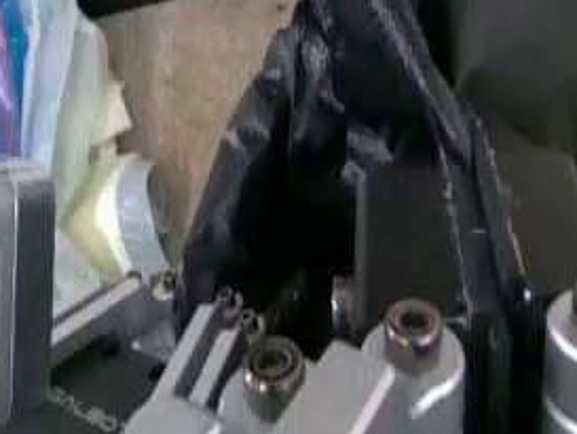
1. Quick one: depth of the spot at (559, 223), in inches? Just the number.
4.0
2. Which one is more distant from the lens: the spot at (419, 5) or the spot at (463, 373)?
spot at (419, 5)
3. The spot at (168, 45) and the spot at (415, 121): which one is nearer to the camera?
spot at (415, 121)
